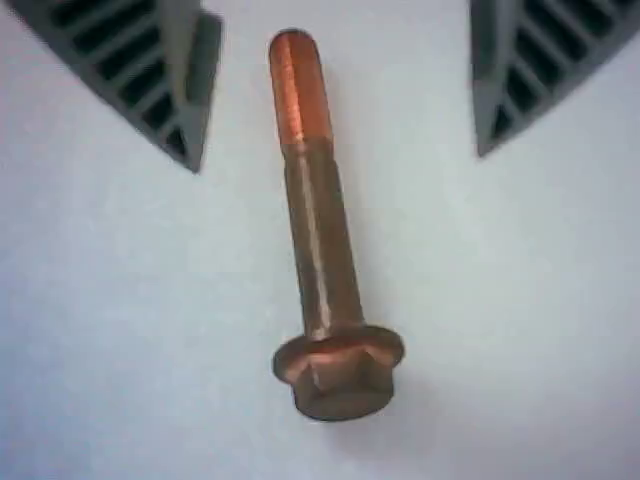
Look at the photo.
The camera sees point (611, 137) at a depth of 17.0 cm.
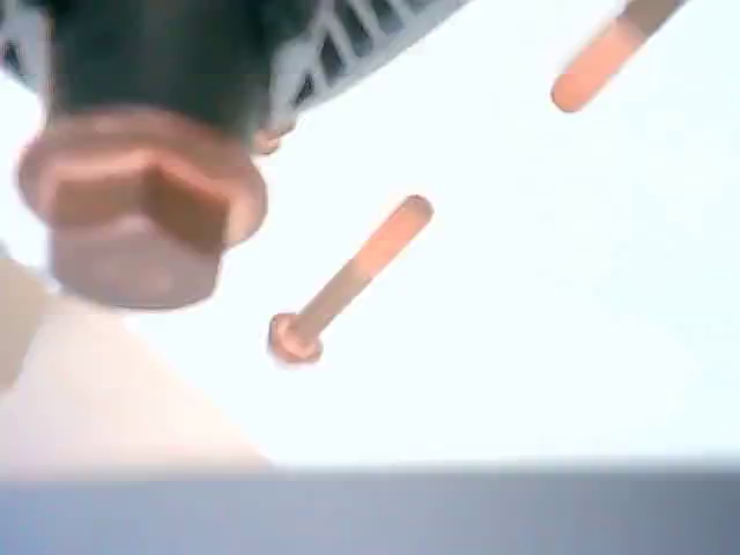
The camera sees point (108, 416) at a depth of 23.3 cm.
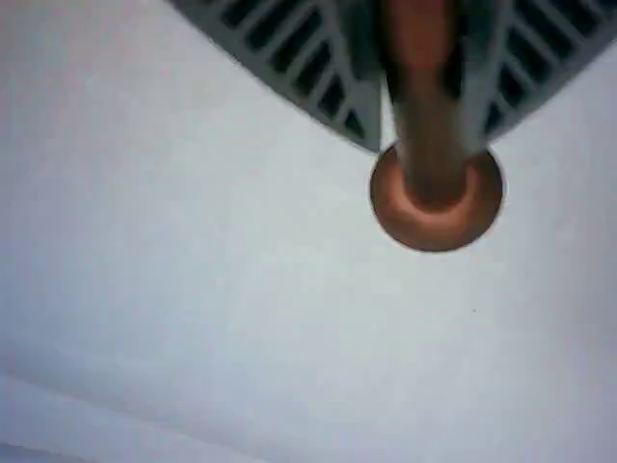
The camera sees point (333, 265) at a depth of 26.1 cm.
